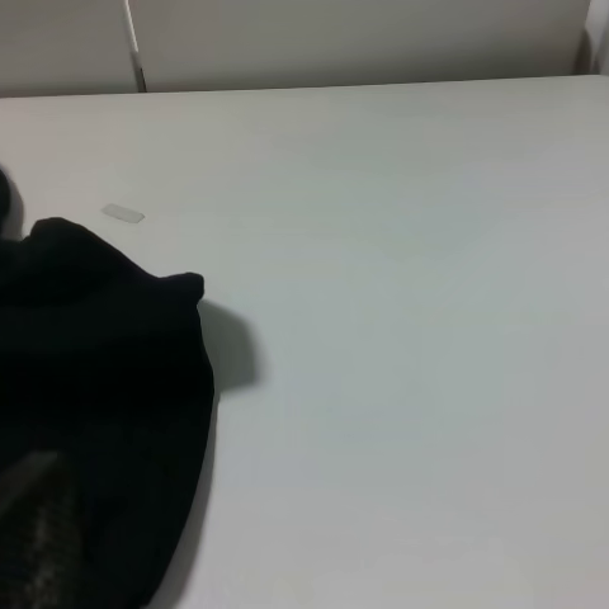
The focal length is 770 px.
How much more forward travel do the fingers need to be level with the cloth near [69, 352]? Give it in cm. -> 30.7
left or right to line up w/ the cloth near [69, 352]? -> left
